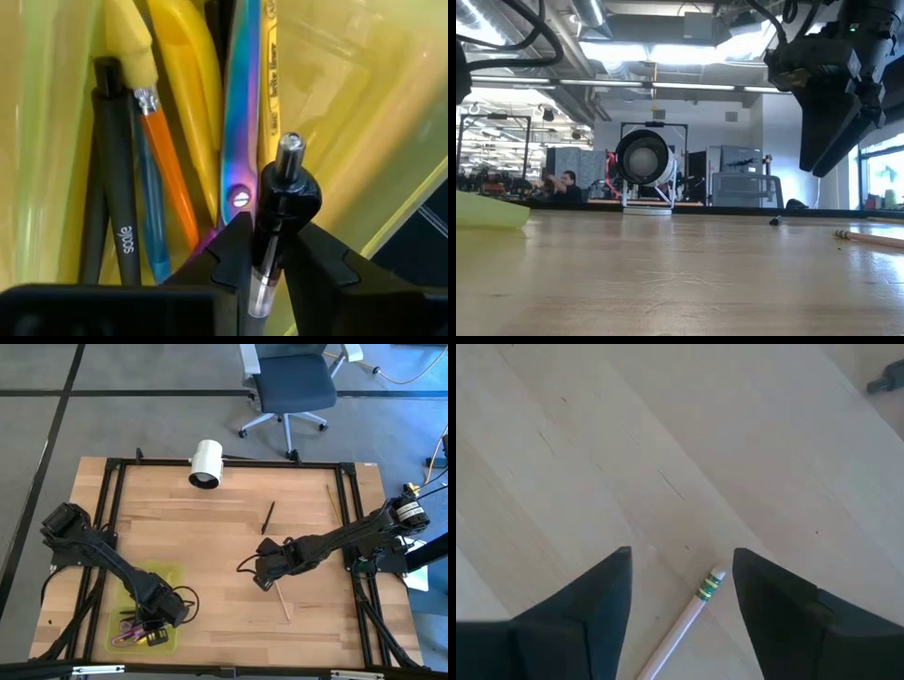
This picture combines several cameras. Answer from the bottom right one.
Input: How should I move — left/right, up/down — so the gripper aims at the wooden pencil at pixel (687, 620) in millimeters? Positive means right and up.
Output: [7, -61]
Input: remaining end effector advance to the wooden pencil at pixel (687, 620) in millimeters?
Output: 39
